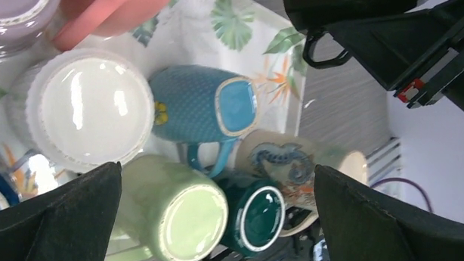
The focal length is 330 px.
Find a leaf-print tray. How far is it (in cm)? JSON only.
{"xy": [214, 30], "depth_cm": 39.1}
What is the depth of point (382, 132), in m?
0.710
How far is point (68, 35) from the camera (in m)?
0.238
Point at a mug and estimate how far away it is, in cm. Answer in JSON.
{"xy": [205, 96], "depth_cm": 27.2}
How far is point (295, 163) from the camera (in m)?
0.367
